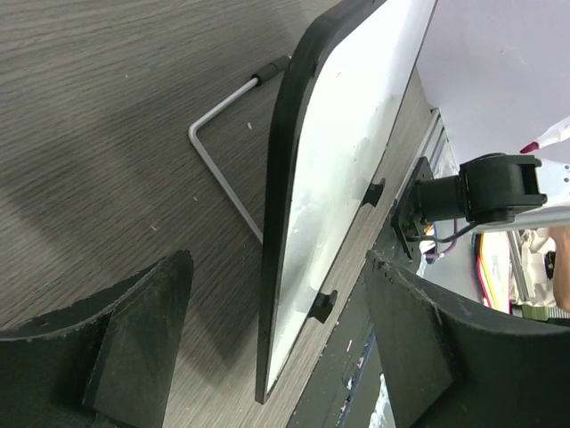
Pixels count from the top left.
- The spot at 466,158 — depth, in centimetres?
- 75.9 cm
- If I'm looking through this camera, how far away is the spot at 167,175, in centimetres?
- 20.3 cm
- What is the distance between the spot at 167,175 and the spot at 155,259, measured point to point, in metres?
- 0.049 m
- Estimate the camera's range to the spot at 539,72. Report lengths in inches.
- 23.9 in
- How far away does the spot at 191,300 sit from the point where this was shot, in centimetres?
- 20.5 cm
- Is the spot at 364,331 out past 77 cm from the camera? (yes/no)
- No
